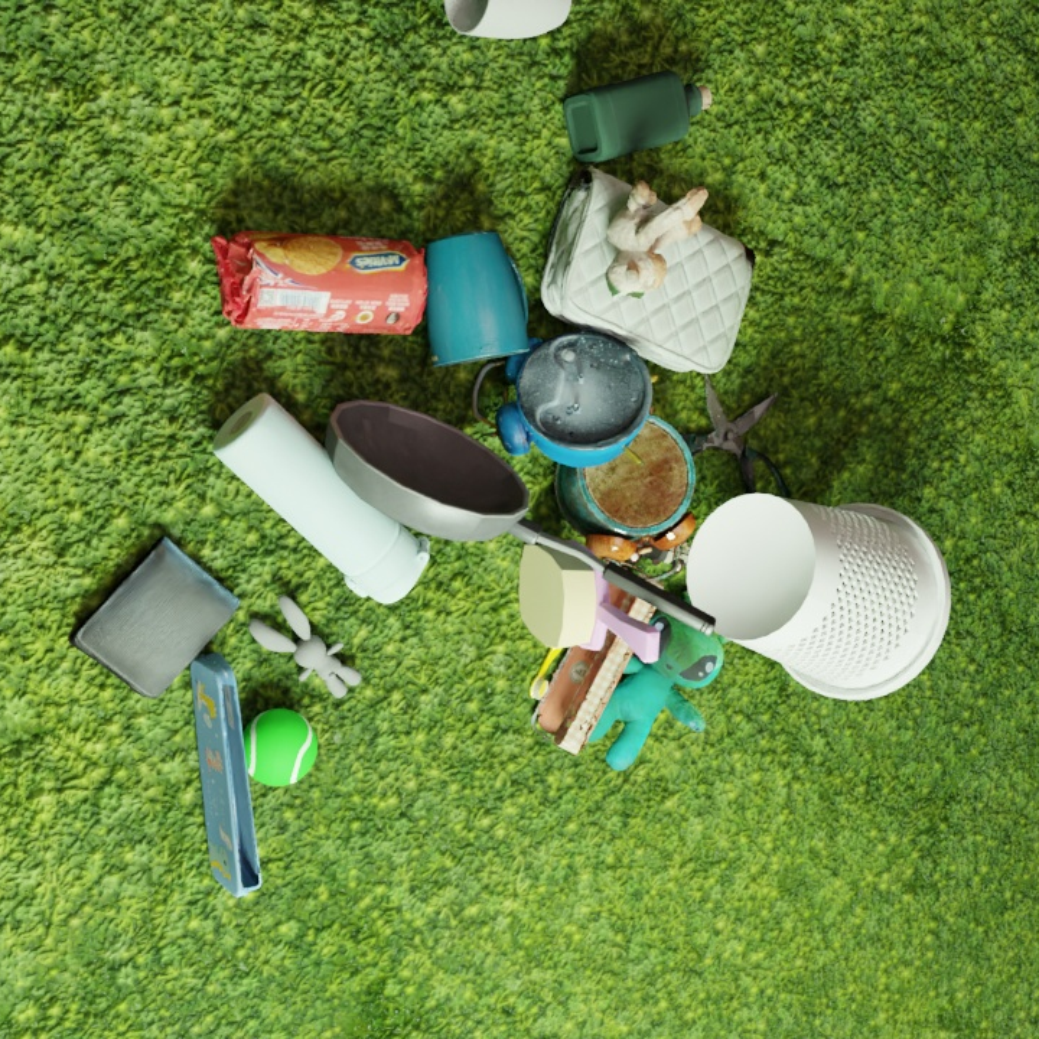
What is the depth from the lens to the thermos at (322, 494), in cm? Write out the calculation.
Edge pixels: (229, 418), (413, 588)
Real size across the view ≈ 20.9 cm
Apparent size = √((413 - 229)² + (588 - 418)²) = 251 px
Focal length ≈ 1320 px
Distance = focal length · real size / apparent size = 1320 · 20.9 / 251 = 109.9 cm
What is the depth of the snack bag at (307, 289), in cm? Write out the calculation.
Edge pixels: (219, 278), (428, 288)
Real size across the view ≈ 16.7 cm
Apparent size = √((428 - 219)² + (288 - 278)²) = 209 px
Distance = focal length · real size / apparent size = 1320 · 16.7 / 209 = 105.5 cm
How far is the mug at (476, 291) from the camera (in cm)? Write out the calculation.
Edge pixels: (476, 232), (476, 361)
Real size across the view ≈ 11.0 cm
Apparent size = 361 - 232 = 129 px
Distance = focal length · real size / apparent size = 1320 · 11.0 / 129 = 112.6 cm
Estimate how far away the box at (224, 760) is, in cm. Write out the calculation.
Edge pixels: (210, 653), (238, 897)
Real size across the view ≈ 20.6 cm
Apparent size = √((238 - 210)² + (897 - 653)²) = 246 px
Distance = focal length · real size / apparent size = 1320 · 20.6 / 246 = 110.5 cm
